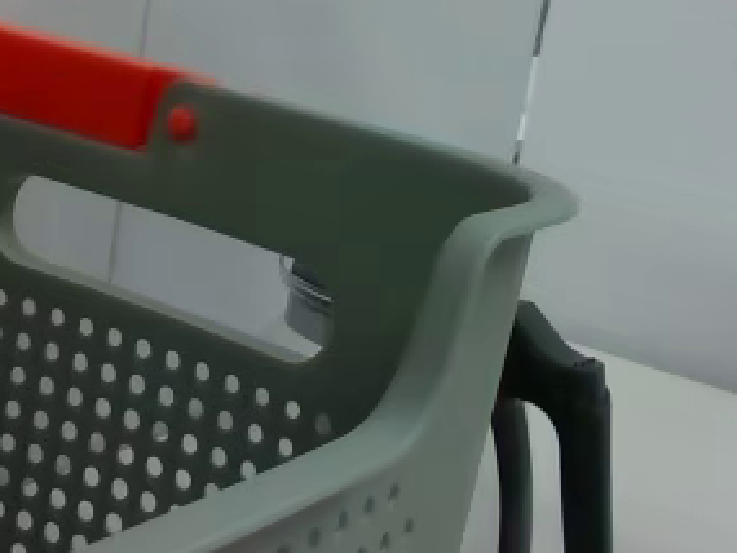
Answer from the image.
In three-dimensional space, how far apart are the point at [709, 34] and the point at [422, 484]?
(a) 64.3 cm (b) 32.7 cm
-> (a) 64.3 cm
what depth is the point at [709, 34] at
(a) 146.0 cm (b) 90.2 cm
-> (b) 90.2 cm
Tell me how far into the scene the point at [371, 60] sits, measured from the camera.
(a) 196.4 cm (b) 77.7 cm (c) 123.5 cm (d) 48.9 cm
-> (b) 77.7 cm
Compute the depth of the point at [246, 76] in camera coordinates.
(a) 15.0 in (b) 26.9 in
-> (b) 26.9 in
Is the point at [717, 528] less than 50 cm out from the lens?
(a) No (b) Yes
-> (a) No
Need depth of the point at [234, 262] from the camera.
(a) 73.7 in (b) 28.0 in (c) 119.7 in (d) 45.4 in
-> (b) 28.0 in
